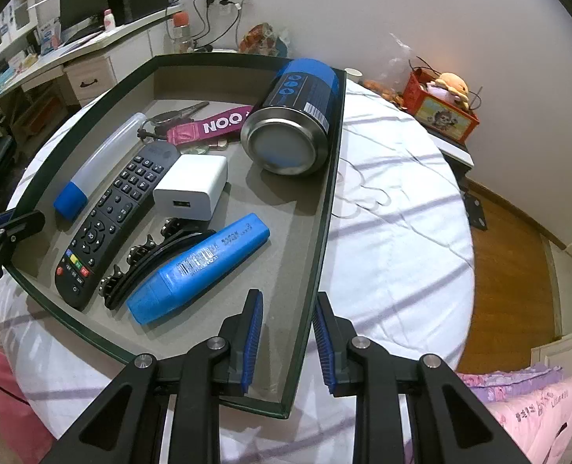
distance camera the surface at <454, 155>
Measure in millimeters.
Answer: 809 millimeters
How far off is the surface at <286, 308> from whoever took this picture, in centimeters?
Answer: 14.7 centimeters
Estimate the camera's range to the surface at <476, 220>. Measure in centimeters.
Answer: 117.4 centimeters
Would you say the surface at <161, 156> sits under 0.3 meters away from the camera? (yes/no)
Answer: yes
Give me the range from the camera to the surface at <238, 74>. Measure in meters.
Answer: 0.229 meters
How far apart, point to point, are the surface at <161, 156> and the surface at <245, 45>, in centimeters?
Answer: 103.5 centimeters
